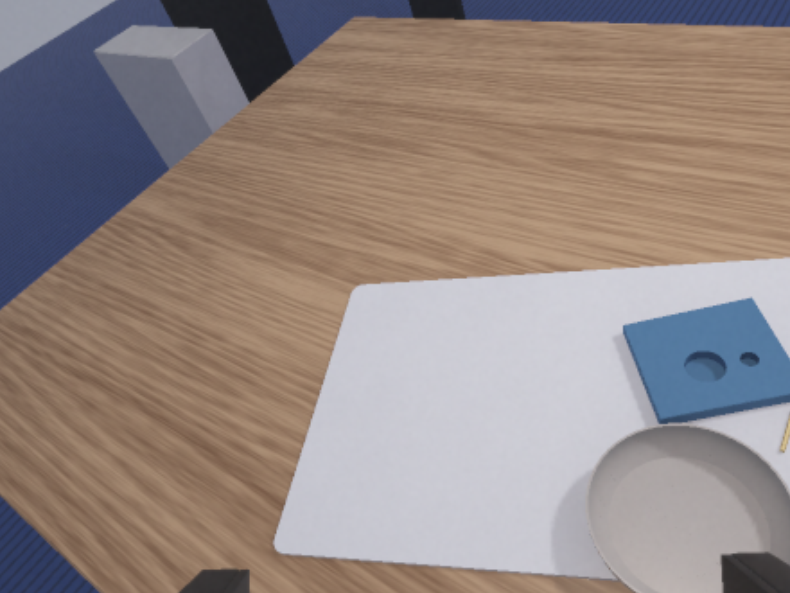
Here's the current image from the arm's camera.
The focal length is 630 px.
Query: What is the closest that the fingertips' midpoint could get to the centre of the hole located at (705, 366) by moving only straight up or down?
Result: 23.9 centimeters
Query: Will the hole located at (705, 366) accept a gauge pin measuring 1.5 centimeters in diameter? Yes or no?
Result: yes
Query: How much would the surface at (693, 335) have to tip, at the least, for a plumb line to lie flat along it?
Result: 90°
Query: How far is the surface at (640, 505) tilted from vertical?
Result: 90°
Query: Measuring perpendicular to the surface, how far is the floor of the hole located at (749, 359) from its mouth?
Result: 0.7 centimeters
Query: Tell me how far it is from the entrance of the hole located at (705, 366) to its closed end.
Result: 0.8 centimeters
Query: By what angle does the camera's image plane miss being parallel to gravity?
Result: 43°
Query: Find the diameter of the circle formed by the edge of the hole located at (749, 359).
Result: 1.1 centimeters
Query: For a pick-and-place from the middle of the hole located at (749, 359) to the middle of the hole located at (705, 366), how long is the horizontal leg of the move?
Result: 2.8 centimeters
